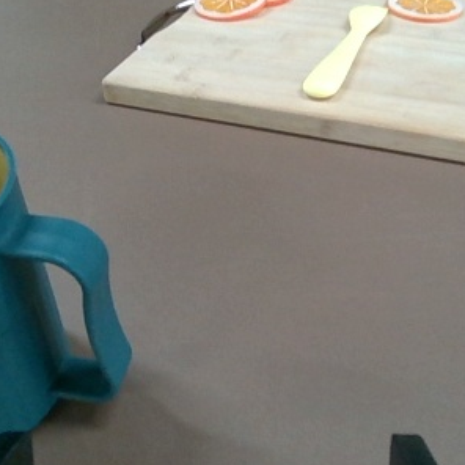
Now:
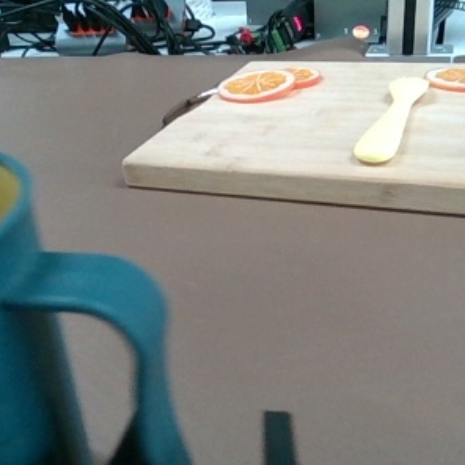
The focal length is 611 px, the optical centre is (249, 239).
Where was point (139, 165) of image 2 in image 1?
[116, 86]
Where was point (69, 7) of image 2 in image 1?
out of view
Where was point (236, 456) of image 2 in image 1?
[175, 340]
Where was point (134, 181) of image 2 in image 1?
[112, 99]
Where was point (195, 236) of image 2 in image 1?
[161, 156]
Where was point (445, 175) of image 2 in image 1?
[376, 114]
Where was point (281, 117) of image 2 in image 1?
[248, 40]
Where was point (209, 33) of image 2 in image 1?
out of view
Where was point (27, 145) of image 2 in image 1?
[16, 51]
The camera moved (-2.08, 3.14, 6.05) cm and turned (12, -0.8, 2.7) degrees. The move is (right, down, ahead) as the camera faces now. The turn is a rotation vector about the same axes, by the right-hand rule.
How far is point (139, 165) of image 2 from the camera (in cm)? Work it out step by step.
Same point in image 1: (116, 86)
Lens distortion: small
Corrected for the turn = (116, 86) rotated by (-12, 0.8, -2.7) degrees = (125, 223)
Parallax in y = 223 - 165 = 58 px
Pixels from centre = 223 - 239 = -16 px
Depth = (focal length * move down - pixels from centre * move ahead) / parallax = (611 * 3.14 - (-16) * 6.05) / 58 = (1918.54 - (-96.8)) / 58 = 2015.34 / 58 = 34.7 cm
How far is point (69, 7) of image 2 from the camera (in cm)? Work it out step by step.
Same point in image 1: out of view, so can't triangulate
Estimated depth: about 72.7 cm
